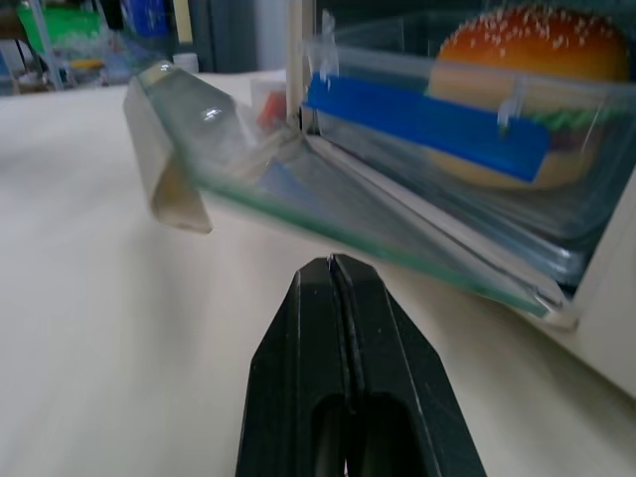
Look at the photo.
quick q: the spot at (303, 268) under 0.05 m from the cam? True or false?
false
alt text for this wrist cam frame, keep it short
Black gripper facing an open glass door
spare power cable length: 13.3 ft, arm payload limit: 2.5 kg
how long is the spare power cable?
13.3 ft
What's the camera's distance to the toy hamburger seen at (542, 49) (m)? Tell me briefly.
Close to 0.172 m.
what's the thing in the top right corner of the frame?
It's a hamburger, probably a toy, with a sesame seed bun, sitting in a clear container.
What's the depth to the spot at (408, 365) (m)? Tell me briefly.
It's roughly 0.061 m from the lens.
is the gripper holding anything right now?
No, it's empty
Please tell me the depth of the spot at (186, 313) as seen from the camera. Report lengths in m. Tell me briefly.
Maybe 0.197 m.
